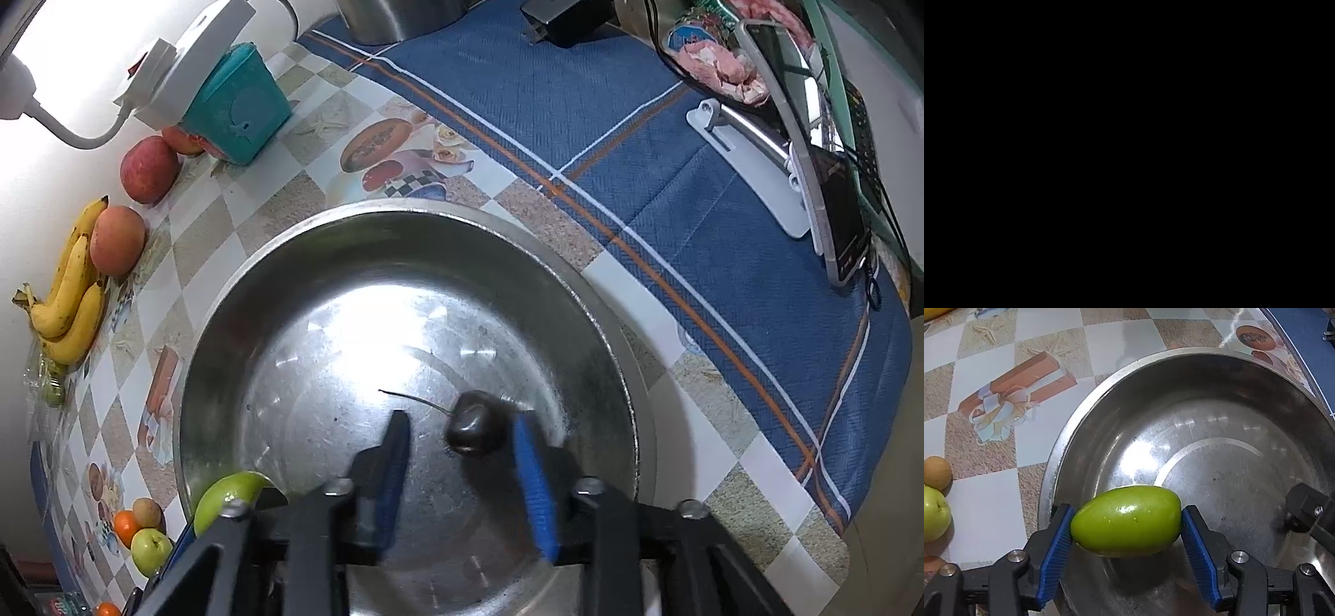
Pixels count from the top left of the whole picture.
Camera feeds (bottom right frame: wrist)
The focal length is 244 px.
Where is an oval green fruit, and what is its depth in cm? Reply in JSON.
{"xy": [1126, 521], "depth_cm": 10.6}
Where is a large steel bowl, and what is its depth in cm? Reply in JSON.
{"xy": [1201, 364], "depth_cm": 16.7}
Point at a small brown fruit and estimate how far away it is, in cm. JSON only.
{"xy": [936, 472], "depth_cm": 13.4}
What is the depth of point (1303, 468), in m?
0.167
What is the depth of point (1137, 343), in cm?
20.3
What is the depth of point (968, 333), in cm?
20.5
